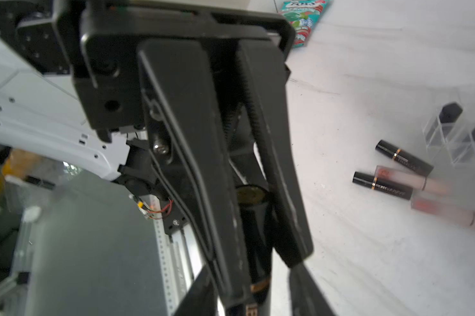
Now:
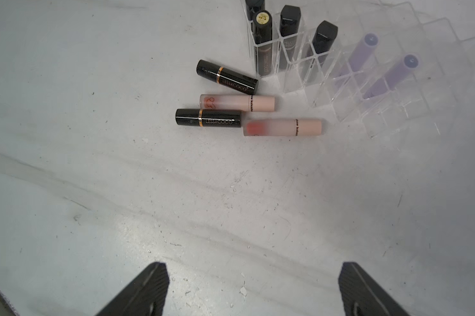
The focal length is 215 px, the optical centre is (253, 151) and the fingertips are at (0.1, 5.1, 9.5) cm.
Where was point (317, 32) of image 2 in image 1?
out of view
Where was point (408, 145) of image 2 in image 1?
out of view
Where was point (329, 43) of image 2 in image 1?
out of view
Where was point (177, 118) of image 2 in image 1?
[354, 179]
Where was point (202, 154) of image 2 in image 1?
[368, 210]
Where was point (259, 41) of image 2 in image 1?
[448, 140]
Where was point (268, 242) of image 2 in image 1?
[421, 311]
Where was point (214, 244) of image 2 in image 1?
[366, 287]
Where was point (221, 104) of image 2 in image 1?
[394, 177]
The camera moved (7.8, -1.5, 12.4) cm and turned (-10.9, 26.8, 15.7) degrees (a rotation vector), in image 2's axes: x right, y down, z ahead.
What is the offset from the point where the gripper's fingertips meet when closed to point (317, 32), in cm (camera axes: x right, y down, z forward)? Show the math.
Same point in image 1: out of view, so can't triangulate
Depth: about 21.3 cm
Right of the camera: about 6.4 cm
Down from the camera: about -11.0 cm
From the fingertips = (right, down, depth) - fingertips = (6.4, -11.0, 21.3) - (0.1, 5.1, 9.5) = (6.3, -16.1, 11.8) cm
If I closed now, would that point be between the fingertips? no
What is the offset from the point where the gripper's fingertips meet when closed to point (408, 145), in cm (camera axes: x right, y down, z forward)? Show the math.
Same point in image 1: out of view, so can't triangulate
Depth: about 26.0 cm
Right of the camera = (x - centre x) * depth / focal length = (408 - 253) * 26.0 / 215 = 18.7 cm
Down from the camera = (y - centre y) * depth / focal length = (145 - 151) * 26.0 / 215 = -0.7 cm
From the fingertips = (right, down, depth) - fingertips = (18.7, -0.7, 26.0) - (0.1, 5.1, 9.5) = (18.6, -5.8, 16.5) cm
If I closed now, would that point be between the fingertips? no
